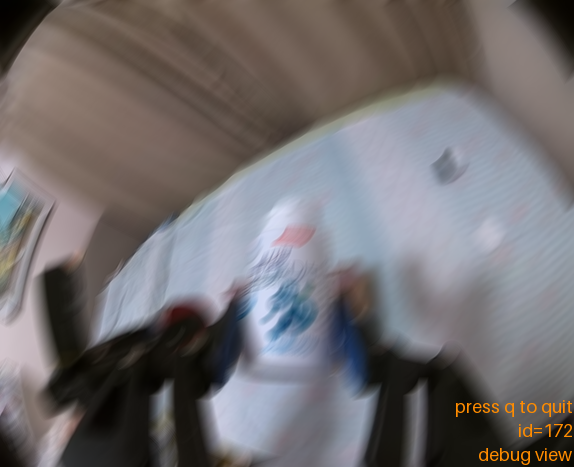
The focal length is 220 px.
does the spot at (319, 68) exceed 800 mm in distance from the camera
no
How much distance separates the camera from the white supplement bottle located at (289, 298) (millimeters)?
approximately 98 mm
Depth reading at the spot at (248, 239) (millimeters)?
approximately 659 mm
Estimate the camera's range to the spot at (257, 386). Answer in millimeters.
approximately 431 mm
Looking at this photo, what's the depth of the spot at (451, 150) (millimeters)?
approximately 385 mm
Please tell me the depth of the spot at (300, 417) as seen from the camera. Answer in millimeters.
approximately 346 mm
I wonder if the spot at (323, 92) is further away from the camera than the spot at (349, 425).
yes
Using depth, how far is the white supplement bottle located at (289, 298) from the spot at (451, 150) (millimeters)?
approximately 542 mm
